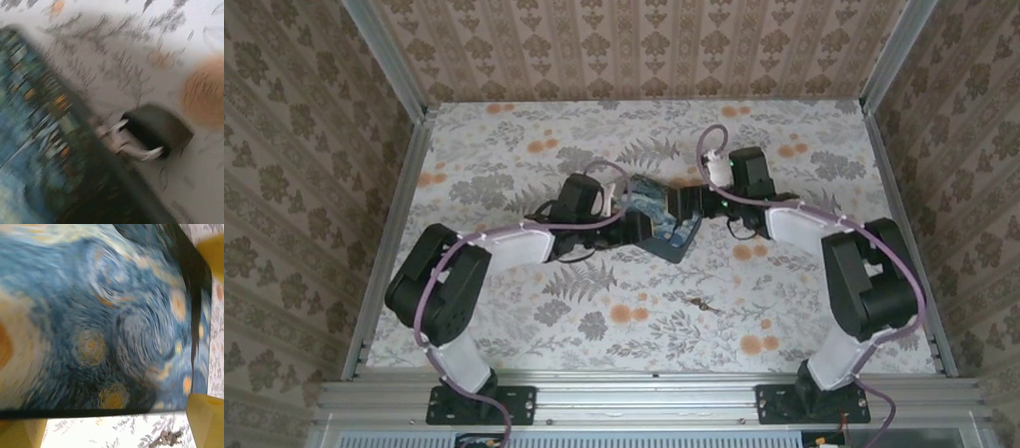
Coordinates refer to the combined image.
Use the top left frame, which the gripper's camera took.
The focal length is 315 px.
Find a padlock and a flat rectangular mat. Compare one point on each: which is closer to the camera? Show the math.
Padlock: at (154, 132), depth ≈ 16.3 cm
Flat rectangular mat: at (8, 184), depth ≈ 13.1 cm
Depths: 13.1 < 16.3
Closer: flat rectangular mat
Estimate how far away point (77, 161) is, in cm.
11.8
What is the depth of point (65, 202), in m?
0.116
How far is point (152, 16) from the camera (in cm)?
21.3
